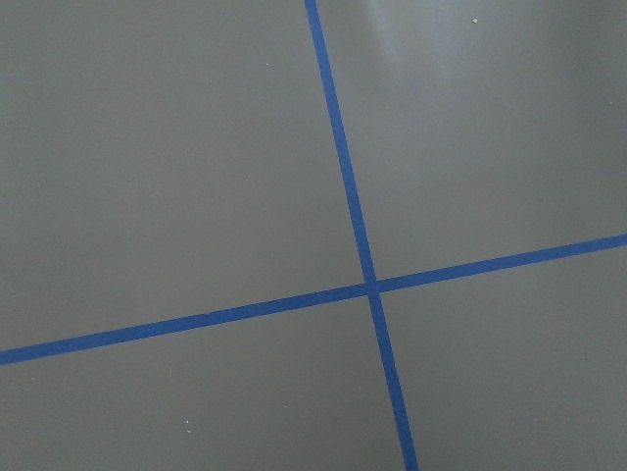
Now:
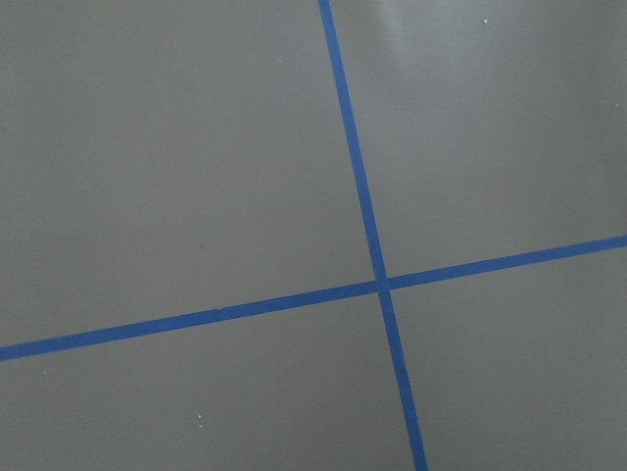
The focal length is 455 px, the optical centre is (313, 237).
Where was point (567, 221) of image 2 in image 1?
[561, 221]
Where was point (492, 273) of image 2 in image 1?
[484, 274]
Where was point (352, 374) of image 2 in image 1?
[341, 378]
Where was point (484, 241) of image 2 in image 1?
[476, 243]
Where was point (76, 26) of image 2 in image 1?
[64, 34]
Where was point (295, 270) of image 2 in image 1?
[283, 273]
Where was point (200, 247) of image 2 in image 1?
[187, 252]
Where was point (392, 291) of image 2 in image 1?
[382, 294]
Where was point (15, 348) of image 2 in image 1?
[1, 355]
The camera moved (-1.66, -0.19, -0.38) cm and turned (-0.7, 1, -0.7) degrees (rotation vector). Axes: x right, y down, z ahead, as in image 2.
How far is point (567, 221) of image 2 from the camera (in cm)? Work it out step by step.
Same point in image 1: (561, 221)
Lens distortion: small
With the camera's turn undone = (561, 221) rotated by (0.7, -1, 0.7) degrees = (551, 219)
Parallax in x = 551 - 567 = -16 px
Pixels from centre = 551 - 313 = 238 px
Depth = (focal length * move right - pixels from centre * move ahead) / parallax = (455 * (-1.66) - 238 * (-0.38)) / (-16) = (-755.3 - (-90.44)) / (-16) = -664.86 / (-16) = 41.6 cm
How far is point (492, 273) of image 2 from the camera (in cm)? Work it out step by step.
Same point in image 1: (484, 274)
Lens distortion: small
With the camera's turn undone = (484, 274) rotated by (0.7, -1, 0.7) degrees = (474, 270)
Parallax in x = 474 - 492 = -18 px
Pixels from centre = 474 - 313 = 161 px
Depth = (focal length * move right - pixels from centre * move ahead) / parallax = (455 * (-1.66) - 161 * (-0.38)) / (-18) = (-755.3 - (-61.18)) / (-18) = -694.12 / (-18) = 38.6 cm
